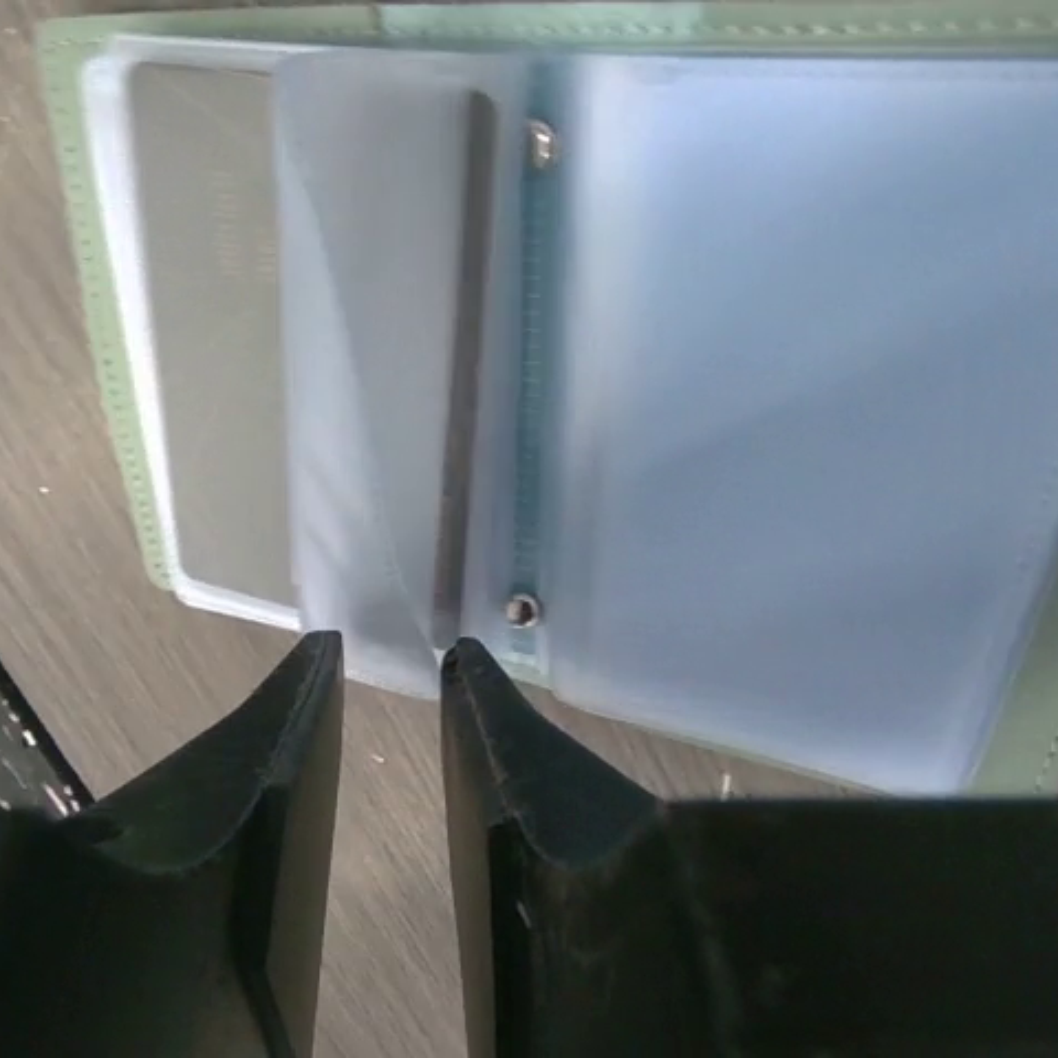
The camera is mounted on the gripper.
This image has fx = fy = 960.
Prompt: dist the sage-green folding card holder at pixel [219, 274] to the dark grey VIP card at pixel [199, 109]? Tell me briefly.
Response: Approximately 1 in.

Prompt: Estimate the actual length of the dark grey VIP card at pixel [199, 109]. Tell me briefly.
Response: About 3 in, I think.

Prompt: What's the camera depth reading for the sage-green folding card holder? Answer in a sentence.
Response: The sage-green folding card holder sits about 6 in away.

